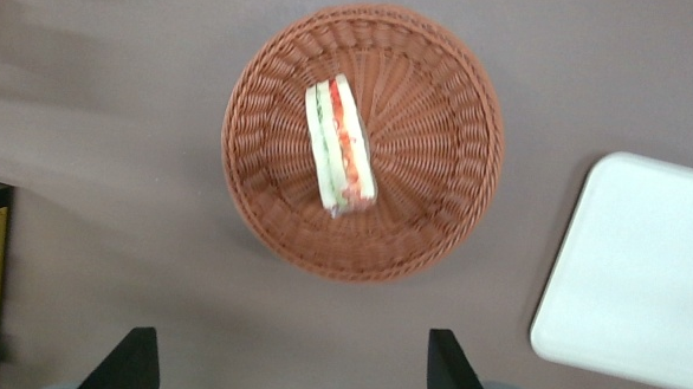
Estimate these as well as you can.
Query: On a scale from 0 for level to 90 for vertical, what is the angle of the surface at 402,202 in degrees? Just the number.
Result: 2
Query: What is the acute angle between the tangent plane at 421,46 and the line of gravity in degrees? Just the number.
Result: 22
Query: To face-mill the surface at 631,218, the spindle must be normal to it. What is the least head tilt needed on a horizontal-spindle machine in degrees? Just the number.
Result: 90
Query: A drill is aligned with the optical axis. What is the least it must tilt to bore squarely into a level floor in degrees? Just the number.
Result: 13
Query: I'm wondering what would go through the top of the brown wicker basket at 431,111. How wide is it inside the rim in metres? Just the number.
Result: 0.27
